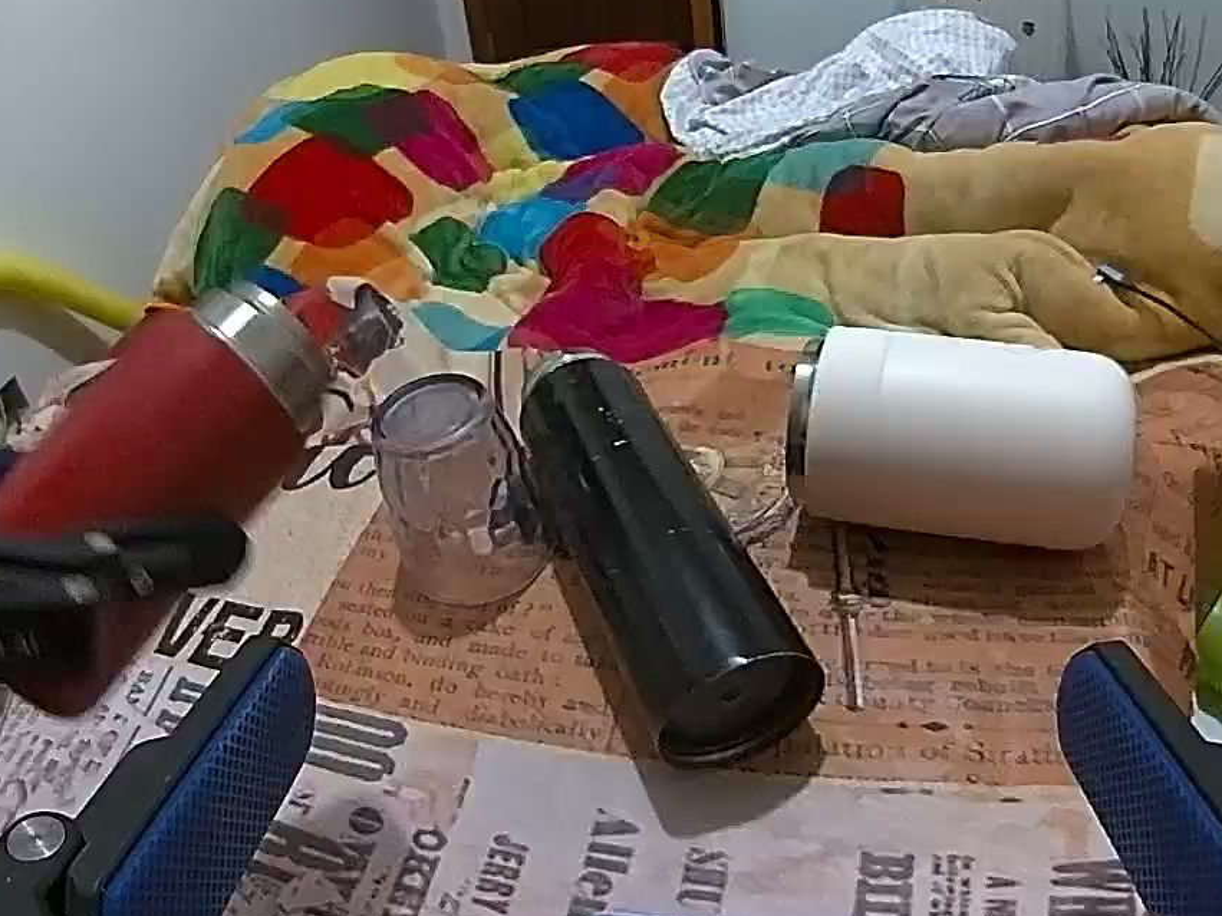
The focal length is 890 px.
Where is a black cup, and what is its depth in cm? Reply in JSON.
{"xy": [664, 560], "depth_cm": 31.0}
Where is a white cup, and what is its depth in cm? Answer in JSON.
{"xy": [965, 444], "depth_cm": 32.6}
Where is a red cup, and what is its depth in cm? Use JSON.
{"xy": [161, 430], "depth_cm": 19.3}
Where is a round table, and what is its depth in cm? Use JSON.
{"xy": [707, 905], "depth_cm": 26.2}
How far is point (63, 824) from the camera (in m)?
0.070
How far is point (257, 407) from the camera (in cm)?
20.7
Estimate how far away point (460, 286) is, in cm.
83.5
